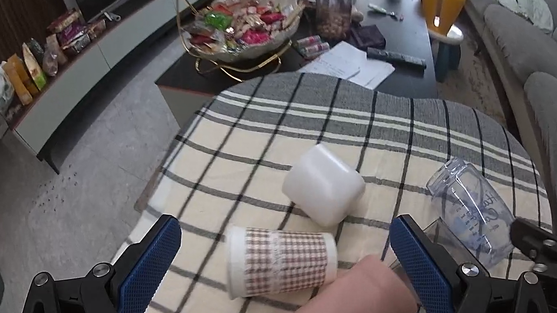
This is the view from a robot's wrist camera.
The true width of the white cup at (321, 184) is 68 mm.
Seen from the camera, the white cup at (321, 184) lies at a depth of 232 mm.
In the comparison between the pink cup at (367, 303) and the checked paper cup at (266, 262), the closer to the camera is the pink cup.
